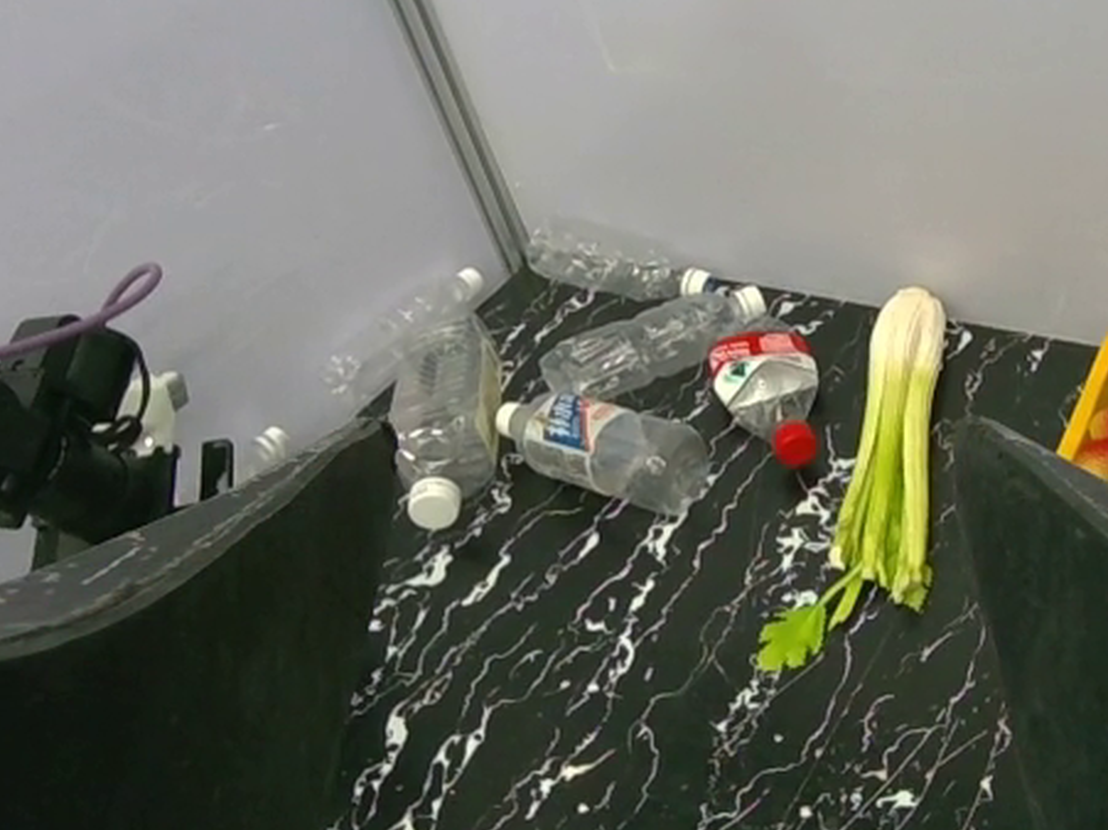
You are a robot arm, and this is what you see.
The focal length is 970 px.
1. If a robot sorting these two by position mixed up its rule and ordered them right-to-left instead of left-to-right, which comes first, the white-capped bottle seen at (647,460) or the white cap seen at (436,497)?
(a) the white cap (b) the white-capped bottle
b
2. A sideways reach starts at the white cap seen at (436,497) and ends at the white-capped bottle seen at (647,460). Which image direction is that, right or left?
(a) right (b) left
a
